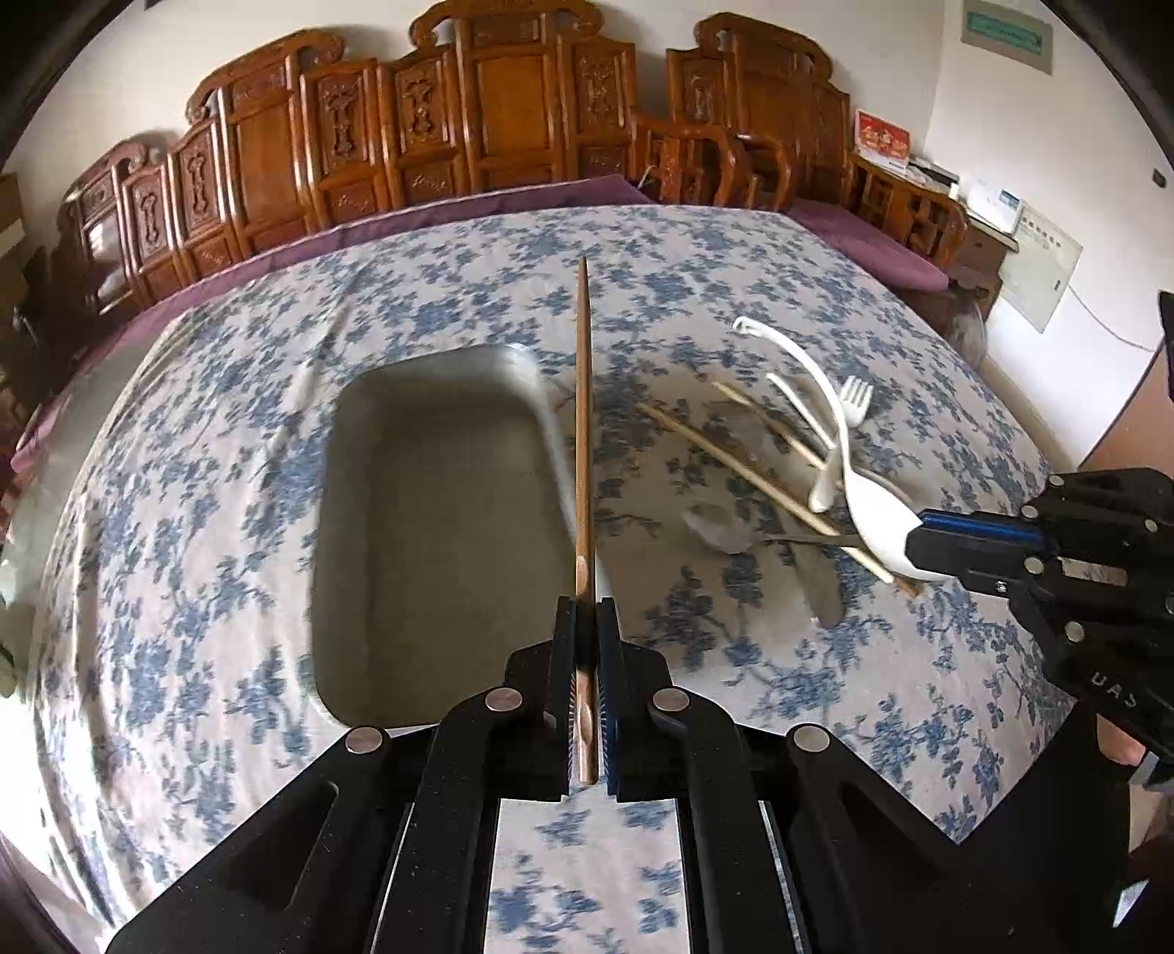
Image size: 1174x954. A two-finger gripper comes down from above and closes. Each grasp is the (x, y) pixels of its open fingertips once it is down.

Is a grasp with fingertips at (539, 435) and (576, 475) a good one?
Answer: No

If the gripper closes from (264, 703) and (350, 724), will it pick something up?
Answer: No

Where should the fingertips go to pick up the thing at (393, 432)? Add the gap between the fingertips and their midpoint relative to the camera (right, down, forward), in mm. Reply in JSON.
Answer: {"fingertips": [[313, 498], [382, 489]], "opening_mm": 45, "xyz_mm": [-134, -4, 228]}

